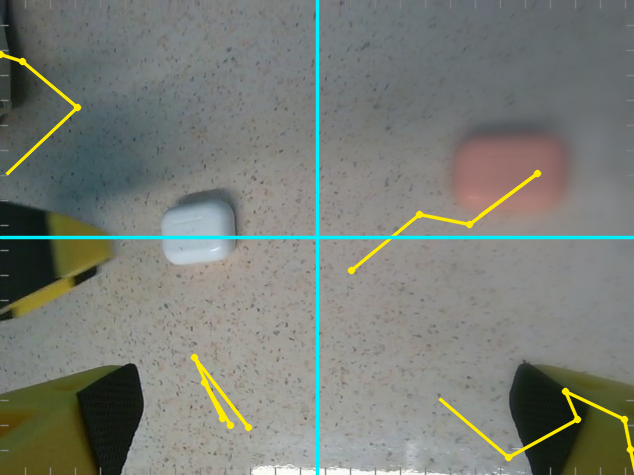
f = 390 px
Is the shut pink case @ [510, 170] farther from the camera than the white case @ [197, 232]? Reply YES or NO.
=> NO
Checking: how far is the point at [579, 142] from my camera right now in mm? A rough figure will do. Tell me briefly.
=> Roughly 220 millimetres from the viewpoint.
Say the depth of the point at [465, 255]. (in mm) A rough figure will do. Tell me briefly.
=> Looks like 237 millimetres.
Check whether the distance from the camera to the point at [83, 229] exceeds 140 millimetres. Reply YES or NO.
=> YES
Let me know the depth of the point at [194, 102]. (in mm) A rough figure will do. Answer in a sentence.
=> It's roughly 308 millimetres from the lens.
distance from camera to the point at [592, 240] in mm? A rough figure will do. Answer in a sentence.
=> The depth is 215 millimetres.
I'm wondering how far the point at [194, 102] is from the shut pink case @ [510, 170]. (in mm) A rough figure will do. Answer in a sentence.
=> It's about 237 millimetres.
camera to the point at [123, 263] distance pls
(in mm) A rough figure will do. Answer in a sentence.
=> That's 323 millimetres.
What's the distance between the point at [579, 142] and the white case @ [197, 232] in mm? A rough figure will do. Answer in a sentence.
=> I get 248 millimetres.
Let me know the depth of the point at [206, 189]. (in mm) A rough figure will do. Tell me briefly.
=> Estimated at 300 millimetres.
